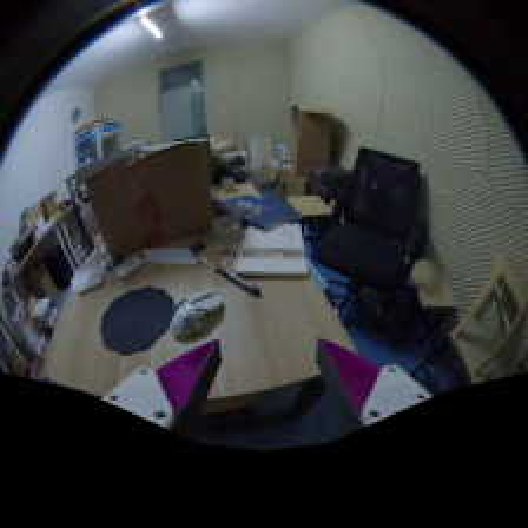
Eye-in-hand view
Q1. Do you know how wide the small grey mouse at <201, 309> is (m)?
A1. 0.065 m

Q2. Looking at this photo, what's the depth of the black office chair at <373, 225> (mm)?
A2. 1213 mm

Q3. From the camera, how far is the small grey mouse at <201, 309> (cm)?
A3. 38.1 cm

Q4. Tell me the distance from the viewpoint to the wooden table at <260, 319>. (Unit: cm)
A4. 40.1 cm

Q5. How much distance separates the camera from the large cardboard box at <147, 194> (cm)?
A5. 53.4 cm

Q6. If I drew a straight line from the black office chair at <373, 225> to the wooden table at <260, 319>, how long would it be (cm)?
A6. 115.1 cm

